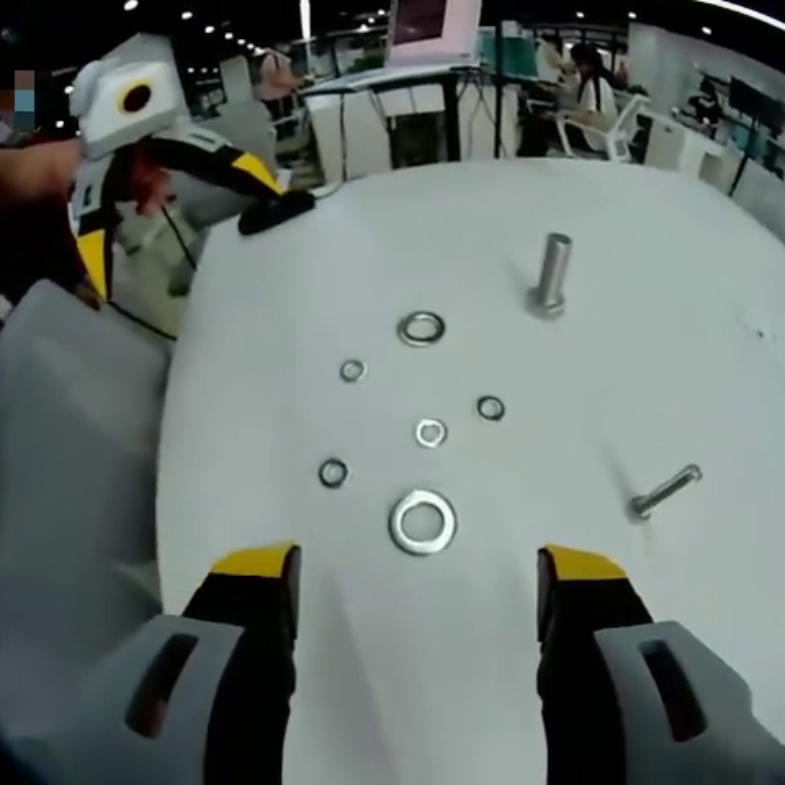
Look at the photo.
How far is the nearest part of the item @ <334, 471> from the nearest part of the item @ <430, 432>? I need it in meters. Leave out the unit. 0.044
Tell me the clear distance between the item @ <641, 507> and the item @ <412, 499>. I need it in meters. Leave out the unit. 0.105
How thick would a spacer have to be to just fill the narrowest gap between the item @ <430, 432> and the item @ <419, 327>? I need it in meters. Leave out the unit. 0.064
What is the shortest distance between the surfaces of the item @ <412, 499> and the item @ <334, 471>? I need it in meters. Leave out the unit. 0.033
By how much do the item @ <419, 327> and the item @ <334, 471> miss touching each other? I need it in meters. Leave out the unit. 0.098
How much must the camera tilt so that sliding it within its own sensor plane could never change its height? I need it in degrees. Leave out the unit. 36
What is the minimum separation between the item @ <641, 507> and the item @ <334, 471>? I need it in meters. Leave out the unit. 0.167
